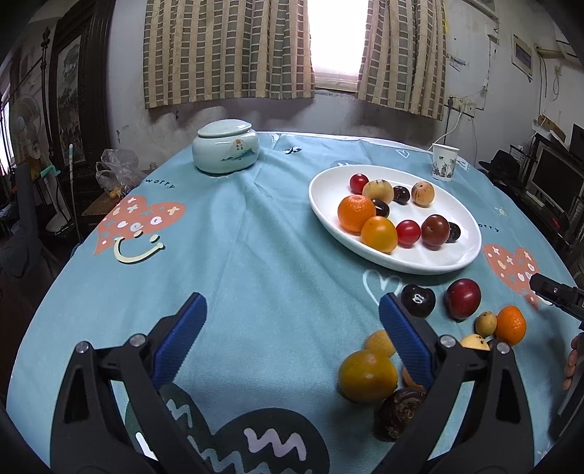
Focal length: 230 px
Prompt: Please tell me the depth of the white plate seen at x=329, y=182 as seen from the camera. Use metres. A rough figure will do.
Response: 0.33 m

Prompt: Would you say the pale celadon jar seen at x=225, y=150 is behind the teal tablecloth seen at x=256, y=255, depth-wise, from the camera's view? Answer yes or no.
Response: yes

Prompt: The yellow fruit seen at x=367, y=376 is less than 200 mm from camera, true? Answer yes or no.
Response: yes

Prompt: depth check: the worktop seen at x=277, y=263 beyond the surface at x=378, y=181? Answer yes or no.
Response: no

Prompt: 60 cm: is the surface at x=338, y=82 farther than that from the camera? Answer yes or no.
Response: yes

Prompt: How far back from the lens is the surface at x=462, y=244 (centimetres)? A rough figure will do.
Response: 24 cm

